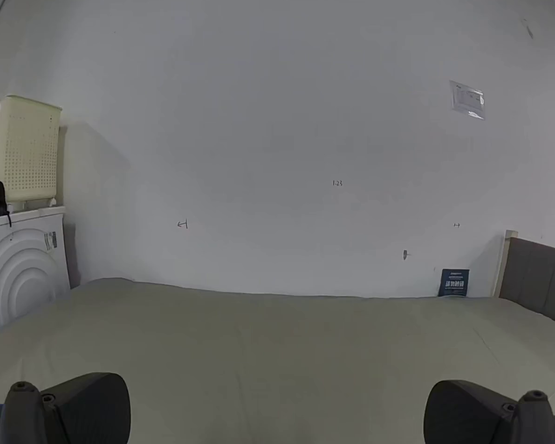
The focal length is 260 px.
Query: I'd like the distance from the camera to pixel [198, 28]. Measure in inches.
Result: 39.3 in.
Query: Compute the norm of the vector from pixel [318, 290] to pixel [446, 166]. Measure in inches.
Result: 32.4 in.
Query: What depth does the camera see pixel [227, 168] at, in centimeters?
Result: 106.1 cm.
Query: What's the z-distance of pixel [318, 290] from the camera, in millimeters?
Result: 1095 mm.
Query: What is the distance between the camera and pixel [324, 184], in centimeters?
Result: 106.1 cm.
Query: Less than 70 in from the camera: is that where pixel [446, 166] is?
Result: Yes.
